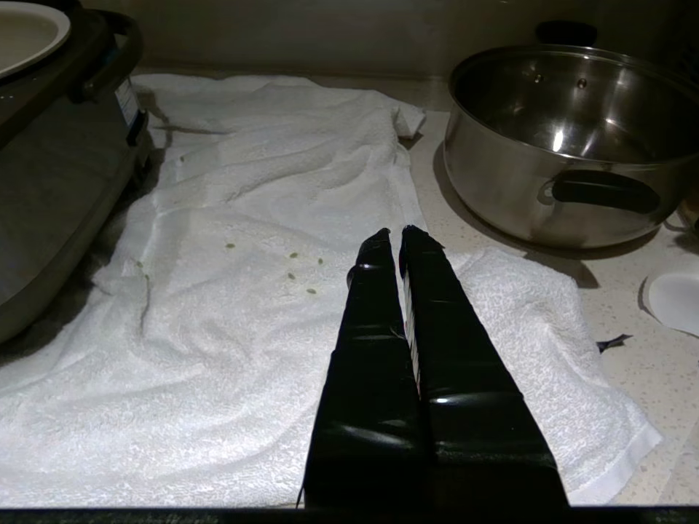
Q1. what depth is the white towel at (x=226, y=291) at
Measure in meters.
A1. 0.403 m

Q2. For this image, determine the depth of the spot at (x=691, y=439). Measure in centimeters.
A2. 31.8 cm

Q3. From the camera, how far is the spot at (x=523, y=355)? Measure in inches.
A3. 11.4 in

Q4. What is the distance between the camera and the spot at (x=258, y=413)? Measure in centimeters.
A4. 32.5 cm

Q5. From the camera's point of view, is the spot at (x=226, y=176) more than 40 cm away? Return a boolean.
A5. True

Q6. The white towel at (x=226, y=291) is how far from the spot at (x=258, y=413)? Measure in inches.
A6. 4.7 in

